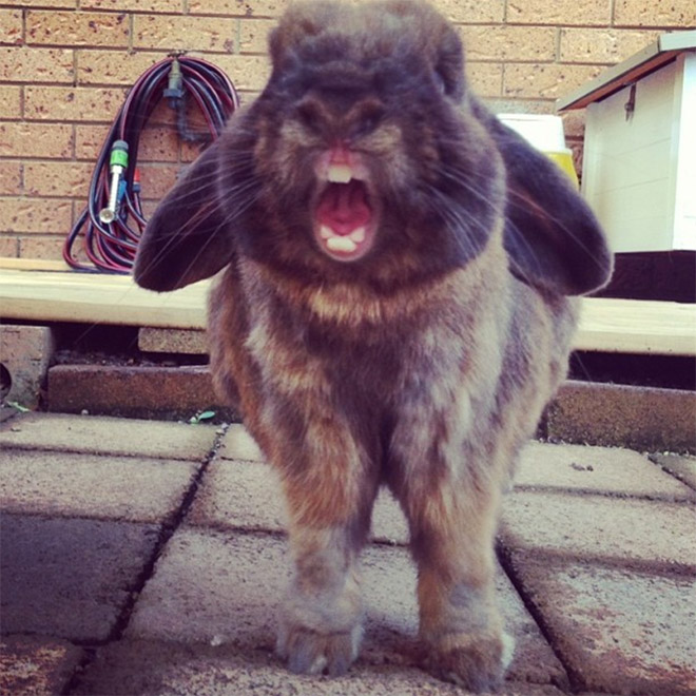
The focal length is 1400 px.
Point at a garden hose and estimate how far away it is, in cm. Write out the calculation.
Location: (120, 158)
Edges: (76, 268), (200, 59)
Size in pixels = sqrt((200 - 76)^2 + (268 - 59)^2) = 243 px
True size: about 48.9 cm
Depth = focal length * true size / size in pixels = 1400 * 48.9 / 243 = 281.7 cm
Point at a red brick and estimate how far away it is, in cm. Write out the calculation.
Location: (545, 79)
Edges: (503, 83), (601, 71)
Size in pixels = sqrt((601 - 503)^2 + (83 - 71)^2) = 99 px
True size: about 20.7 cm
Depth = focal length * true size / size in pixels = 1400 * 20.7 / 99 = 292.7 cm
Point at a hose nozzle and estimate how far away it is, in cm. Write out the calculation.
Location: (115, 179)
Edges: (107, 224), (121, 140)
Size in pixels = sqrt((121 - 107)^2 + (224 - 140)^2) = 85 px
True size: about 16.9 cm
Depth = focal length * true size / size in pixels = 1400 * 16.9 / 85 = 278.4 cm
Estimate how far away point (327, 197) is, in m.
1.21
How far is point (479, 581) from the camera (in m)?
1.35
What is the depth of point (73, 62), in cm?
300.0
